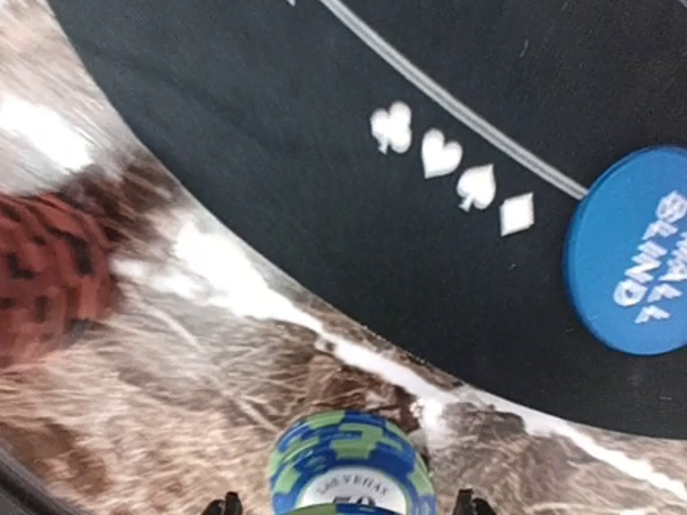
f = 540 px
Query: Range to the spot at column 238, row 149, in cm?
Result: 11 cm
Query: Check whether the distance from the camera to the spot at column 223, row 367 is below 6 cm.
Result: Nope
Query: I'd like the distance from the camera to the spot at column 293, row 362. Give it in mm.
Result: 125 mm
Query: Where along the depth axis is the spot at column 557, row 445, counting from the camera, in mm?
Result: 128 mm
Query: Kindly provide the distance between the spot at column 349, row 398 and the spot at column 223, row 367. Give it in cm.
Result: 3 cm
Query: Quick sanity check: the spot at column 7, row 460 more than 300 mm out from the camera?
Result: Nope
